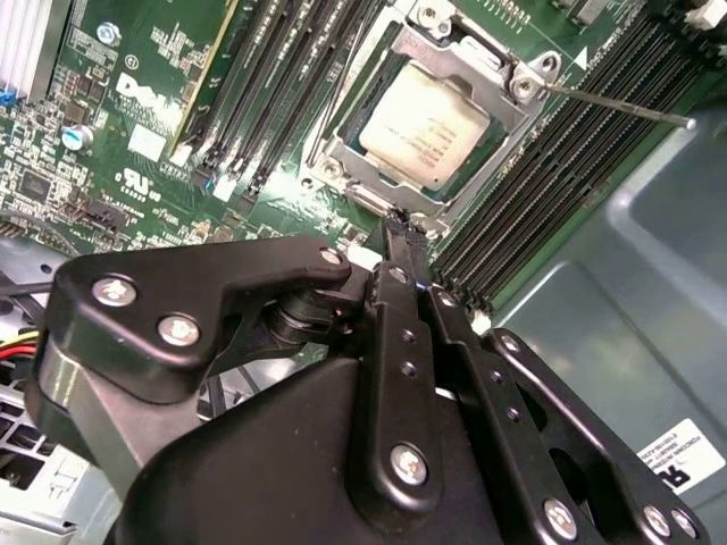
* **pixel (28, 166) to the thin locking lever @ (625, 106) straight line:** 23.3 cm
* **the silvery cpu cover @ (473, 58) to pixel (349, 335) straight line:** 12.0 cm
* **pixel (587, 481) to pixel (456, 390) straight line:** 3.3 cm
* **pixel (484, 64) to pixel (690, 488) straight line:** 15.4 cm
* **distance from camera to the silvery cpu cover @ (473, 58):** 16.9 cm
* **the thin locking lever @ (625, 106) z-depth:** 13.5 cm
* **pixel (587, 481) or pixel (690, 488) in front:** Pixel (587, 481)
